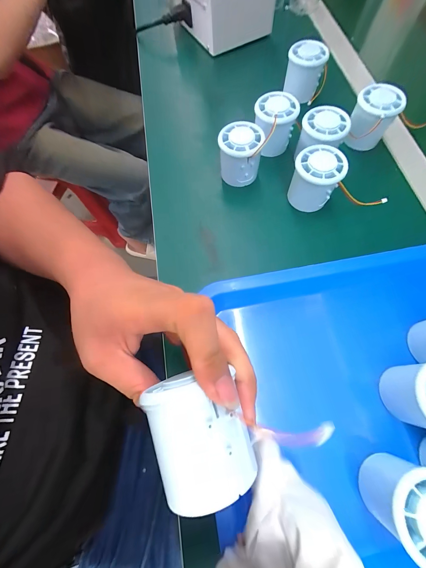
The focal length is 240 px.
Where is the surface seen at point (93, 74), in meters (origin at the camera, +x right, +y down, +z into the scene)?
(-0.406, -0.711, 0.806)

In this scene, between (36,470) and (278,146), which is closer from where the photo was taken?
(36,470)

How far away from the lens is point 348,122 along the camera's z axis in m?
0.294

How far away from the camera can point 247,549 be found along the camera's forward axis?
0.154 m

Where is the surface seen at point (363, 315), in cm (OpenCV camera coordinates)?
(16.4, 3.4, 25.9)

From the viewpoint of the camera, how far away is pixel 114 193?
717 millimetres

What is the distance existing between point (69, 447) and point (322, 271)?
0.309 metres

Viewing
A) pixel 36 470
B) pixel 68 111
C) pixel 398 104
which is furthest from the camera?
pixel 68 111

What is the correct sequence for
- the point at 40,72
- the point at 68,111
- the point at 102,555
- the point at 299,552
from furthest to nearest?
1. the point at 68,111
2. the point at 40,72
3. the point at 102,555
4. the point at 299,552

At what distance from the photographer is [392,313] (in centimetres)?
25.4

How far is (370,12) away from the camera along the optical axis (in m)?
0.869

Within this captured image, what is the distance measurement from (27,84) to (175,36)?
420 millimetres

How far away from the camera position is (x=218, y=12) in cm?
44.9

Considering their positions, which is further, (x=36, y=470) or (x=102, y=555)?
(x=102, y=555)

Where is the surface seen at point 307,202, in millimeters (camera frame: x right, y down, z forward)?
(124, -107, 311)

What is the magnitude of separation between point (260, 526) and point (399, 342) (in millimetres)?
215

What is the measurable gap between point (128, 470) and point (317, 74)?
61.6 cm

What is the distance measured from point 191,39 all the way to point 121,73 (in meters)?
0.454

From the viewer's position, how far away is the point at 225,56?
459 millimetres

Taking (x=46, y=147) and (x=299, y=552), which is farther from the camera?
(x=46, y=147)

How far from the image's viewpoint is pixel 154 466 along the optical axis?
0.316 meters

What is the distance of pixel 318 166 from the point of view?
270mm

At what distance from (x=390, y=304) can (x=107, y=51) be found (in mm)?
934
